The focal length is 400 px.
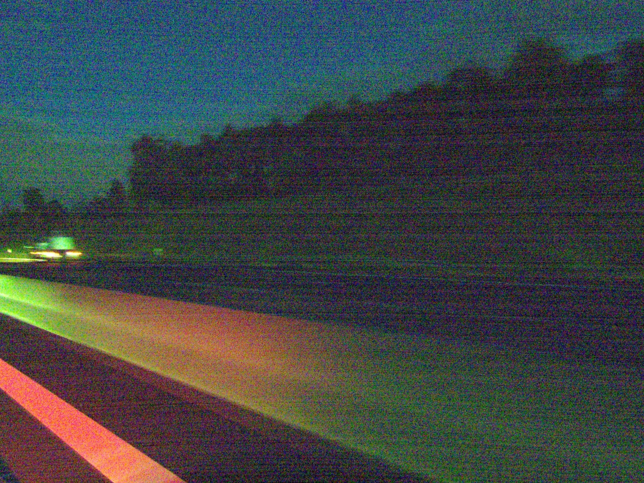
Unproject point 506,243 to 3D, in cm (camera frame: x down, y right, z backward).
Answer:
(12, 1016, -2311)

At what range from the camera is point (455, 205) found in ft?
97.2

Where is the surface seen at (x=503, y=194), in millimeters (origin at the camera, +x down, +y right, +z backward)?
(-3184, 12533, -28813)

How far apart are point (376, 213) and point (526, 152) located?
21.1m

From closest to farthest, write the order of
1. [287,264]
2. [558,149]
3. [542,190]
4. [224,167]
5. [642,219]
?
[642,219] < [542,190] < [287,264] < [558,149] < [224,167]

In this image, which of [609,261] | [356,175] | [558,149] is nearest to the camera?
[609,261]

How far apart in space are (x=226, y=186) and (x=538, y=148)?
50.1 meters

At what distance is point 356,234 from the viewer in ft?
102

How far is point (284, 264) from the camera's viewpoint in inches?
1229

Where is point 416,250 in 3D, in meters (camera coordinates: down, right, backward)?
(0.53, 5.91, -25.88)

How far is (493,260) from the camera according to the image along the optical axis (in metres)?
22.4

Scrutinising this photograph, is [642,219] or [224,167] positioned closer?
[642,219]

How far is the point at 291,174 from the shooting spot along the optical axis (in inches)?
2525

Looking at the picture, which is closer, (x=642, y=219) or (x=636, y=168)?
(x=642, y=219)

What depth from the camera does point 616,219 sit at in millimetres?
21924

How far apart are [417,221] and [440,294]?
17.5 meters

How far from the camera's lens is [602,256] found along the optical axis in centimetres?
1991

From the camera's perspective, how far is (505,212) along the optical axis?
26.4m

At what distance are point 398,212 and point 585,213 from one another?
40.4ft

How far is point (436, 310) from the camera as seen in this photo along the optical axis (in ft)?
31.2

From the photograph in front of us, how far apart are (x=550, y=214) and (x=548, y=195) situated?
2.67m

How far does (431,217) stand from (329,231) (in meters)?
8.32

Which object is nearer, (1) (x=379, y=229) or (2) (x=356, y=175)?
(1) (x=379, y=229)
